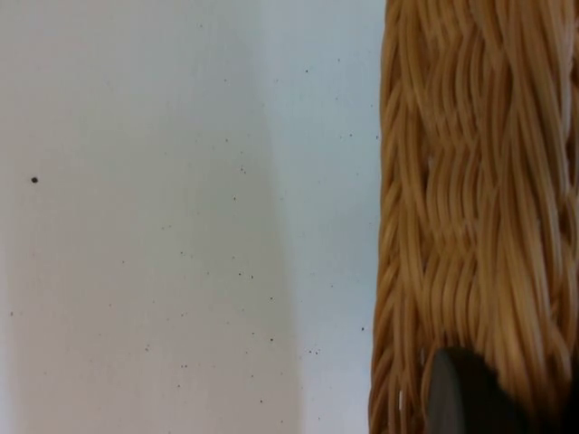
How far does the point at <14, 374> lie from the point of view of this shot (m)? Roughly 0.22 metres
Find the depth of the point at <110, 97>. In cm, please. Roughly 25 centimetres
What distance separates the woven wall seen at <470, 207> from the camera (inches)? Roughly 4 inches
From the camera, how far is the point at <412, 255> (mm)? Roughly 126 millimetres
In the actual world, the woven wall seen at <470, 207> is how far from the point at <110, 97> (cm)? Roughly 19 centimetres
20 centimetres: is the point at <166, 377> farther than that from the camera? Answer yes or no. Yes
